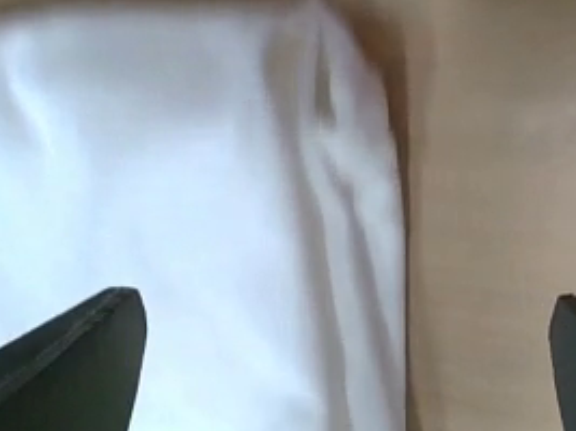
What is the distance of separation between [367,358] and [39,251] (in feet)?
0.305

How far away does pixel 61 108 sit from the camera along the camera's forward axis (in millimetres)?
217

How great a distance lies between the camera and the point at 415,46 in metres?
0.199

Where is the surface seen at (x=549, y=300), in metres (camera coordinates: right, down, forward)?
(0.070, 0.023, 0.221)

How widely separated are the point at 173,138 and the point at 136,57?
0.025 metres

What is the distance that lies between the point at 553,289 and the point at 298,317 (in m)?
0.068

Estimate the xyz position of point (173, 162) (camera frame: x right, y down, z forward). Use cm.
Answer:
(-2.7, -1.3, 20.4)

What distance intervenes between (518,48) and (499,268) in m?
0.062

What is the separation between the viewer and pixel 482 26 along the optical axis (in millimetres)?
190

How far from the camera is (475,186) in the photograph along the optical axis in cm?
21.2

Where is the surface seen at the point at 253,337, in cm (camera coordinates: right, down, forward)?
(-0.9, 3.2, 22.5)

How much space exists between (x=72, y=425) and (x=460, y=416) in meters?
0.168

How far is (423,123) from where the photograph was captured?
0.686ft

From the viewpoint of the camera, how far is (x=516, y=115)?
0.649ft

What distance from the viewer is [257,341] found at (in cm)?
22.5

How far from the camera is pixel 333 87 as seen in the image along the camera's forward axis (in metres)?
0.195

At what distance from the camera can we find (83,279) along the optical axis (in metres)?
0.233
